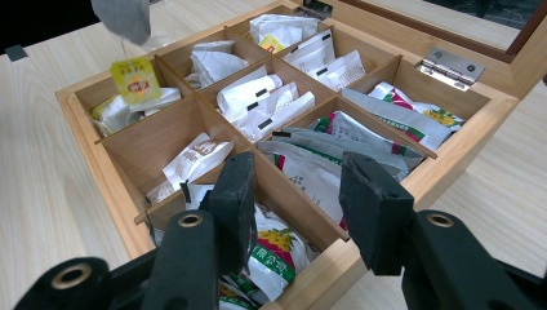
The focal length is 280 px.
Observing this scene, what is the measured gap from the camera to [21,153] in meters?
0.276

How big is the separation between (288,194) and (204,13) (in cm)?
41.1

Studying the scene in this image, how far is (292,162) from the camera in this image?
160 millimetres

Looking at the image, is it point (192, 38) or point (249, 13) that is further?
point (249, 13)

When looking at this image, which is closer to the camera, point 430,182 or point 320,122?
point 430,182

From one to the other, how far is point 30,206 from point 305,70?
260mm

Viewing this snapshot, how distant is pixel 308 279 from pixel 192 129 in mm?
143

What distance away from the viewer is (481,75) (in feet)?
0.612

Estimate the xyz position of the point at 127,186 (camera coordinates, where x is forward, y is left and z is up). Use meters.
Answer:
(0.160, 0.084, -0.018)

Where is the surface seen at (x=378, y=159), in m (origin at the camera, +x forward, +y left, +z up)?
(0.147, -0.055, -0.003)

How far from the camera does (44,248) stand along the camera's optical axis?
0.210m

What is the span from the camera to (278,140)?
0.156m

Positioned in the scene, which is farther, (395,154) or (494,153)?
(494,153)

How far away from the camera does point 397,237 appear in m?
0.071

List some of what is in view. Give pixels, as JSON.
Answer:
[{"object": "grey tea bag", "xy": [121, 16]}]

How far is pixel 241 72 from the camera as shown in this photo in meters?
0.213

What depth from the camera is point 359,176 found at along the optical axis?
0.081 m

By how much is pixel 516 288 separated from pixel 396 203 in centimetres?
2.6
